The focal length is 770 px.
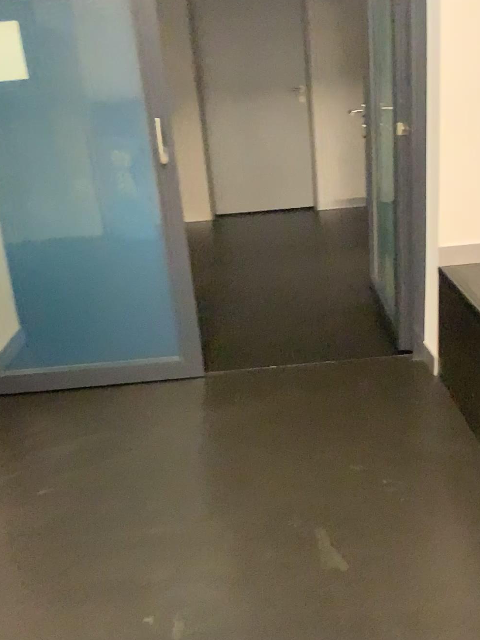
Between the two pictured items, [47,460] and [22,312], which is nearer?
[47,460]

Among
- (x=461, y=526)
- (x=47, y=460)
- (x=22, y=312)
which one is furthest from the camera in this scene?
(x=22, y=312)

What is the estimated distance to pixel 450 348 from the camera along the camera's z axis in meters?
2.97

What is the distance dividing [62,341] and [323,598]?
2305mm

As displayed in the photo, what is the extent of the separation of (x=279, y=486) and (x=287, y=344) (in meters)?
1.30

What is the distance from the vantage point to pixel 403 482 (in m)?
2.52

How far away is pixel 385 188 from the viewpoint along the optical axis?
3.48m

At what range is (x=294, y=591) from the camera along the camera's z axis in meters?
2.08

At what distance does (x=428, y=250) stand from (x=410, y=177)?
0.38 meters

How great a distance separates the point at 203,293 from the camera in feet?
15.8

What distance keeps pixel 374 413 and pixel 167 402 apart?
0.88m

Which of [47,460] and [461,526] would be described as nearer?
[461,526]

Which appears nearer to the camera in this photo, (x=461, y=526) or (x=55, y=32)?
(x=461, y=526)

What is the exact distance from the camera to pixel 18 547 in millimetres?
2405

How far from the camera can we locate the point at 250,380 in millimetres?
3419

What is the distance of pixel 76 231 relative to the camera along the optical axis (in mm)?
3335

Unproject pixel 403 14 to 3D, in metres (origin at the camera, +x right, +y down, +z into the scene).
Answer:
(0.64, -1.19, 3.05)

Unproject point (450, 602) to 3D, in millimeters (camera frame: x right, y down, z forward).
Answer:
(550, 738, 1963)

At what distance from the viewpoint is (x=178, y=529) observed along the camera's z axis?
2414mm

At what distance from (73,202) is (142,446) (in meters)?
1.07

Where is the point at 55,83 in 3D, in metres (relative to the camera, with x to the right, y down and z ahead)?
(-0.72, -0.92, 3.10)

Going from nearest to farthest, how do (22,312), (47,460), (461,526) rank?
1. (461,526)
2. (47,460)
3. (22,312)

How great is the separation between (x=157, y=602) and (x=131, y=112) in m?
1.92
